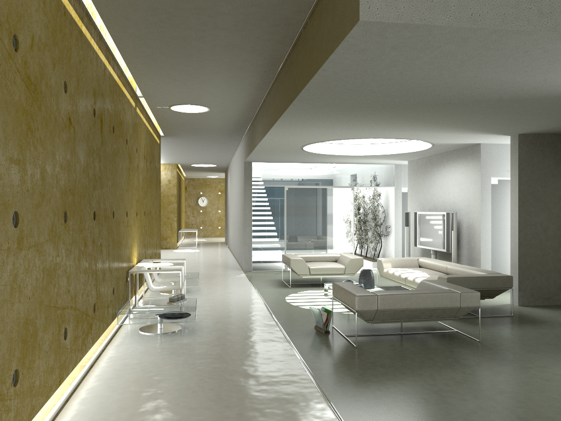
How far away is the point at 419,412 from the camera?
3612mm

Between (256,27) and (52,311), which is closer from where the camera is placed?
(52,311)

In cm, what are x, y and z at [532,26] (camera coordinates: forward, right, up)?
(325, 169, 123)

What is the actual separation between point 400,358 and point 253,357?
1489 millimetres

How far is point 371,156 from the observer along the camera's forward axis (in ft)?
35.4

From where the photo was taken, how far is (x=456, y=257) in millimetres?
8934

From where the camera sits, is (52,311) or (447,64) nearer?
(52,311)

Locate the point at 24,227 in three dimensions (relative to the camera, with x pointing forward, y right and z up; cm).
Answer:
(289, -152, -10)

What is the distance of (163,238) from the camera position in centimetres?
1866

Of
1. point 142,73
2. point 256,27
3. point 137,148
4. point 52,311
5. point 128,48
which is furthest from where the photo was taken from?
point 137,148

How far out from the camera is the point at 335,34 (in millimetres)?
3628

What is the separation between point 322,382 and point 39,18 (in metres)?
3.53

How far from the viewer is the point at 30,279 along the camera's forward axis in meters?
3.00

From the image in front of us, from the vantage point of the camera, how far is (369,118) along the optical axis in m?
6.35

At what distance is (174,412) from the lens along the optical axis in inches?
142

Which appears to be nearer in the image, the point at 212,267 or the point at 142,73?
the point at 142,73

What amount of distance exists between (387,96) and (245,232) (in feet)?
24.2

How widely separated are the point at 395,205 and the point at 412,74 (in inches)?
337

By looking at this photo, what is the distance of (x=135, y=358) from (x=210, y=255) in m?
11.2

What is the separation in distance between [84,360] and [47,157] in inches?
82.6

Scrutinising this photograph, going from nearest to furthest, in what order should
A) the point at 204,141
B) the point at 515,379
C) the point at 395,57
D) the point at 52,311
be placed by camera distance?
1. the point at 52,311
2. the point at 395,57
3. the point at 515,379
4. the point at 204,141

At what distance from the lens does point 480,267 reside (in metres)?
8.66

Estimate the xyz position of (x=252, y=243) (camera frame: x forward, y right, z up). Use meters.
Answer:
(12.02, -0.70, -0.82)
